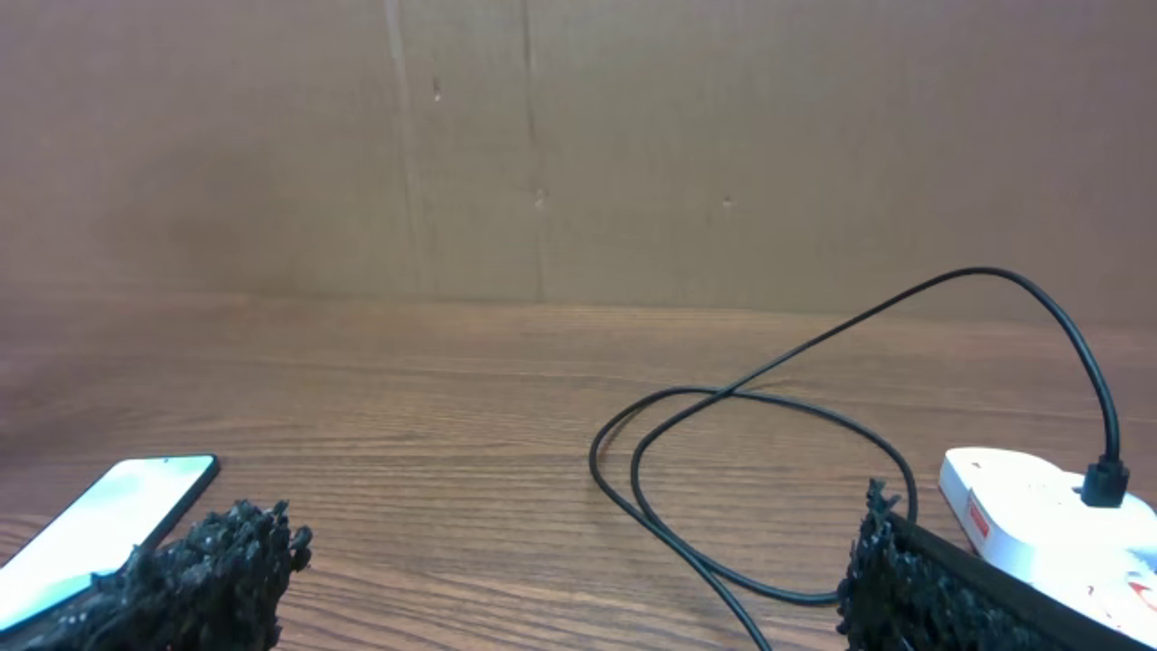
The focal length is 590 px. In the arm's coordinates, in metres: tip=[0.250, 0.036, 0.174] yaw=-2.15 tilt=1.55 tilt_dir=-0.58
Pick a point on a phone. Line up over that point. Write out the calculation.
Phone: pixel (131, 507)
Where the gripper would land: below the image
Gap right in the image ≈ -0.292 m
Gap up in the image ≈ 0.213 m
Image right, in the arm's axes = (cos(yaw), sin(yaw)) = (cos(-2.15), sin(-2.15)) = (-0.547, -0.837)
Image up, in the arm's axes = (-sin(yaw), cos(yaw)) = (0.837, -0.547)
Move = gap right · image right + gap up · image up = -0.292 · (-0.547, -0.837) + 0.213 · (0.837, -0.547) = (0.338, 0.128) m
New position = tip + move = (0.250, 0.036) + (0.338, 0.128) = (0.588, 0.164) m
Length of the move = √(0.338² + 0.128²) = 0.361 m
Already lined up (within 0.02 m)? 0.361 ≥ 0.02, so no
